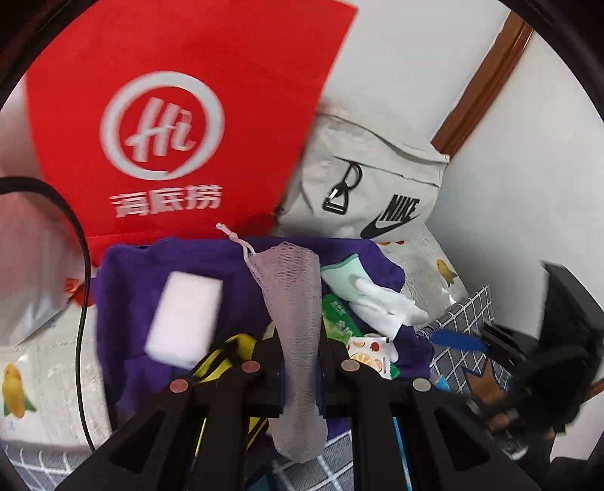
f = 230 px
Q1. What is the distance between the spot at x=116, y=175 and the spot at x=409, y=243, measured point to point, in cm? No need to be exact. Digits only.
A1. 46

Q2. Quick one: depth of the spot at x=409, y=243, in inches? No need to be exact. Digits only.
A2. 16

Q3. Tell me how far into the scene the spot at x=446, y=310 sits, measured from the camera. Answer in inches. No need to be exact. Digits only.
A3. 13

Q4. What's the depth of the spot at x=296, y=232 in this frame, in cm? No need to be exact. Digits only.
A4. 30

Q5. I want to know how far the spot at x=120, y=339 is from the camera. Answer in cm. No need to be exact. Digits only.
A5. 15

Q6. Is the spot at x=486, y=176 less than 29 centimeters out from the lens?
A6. No

